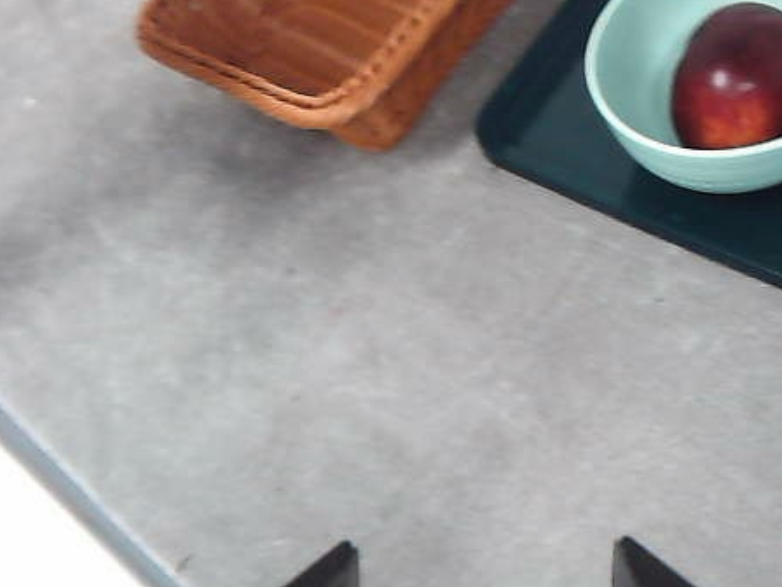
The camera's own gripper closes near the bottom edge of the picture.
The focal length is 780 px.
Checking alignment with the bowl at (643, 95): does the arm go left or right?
right
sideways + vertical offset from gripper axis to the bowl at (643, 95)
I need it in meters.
right by 0.074m / up by 0.061m
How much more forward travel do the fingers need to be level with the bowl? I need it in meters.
0.283m
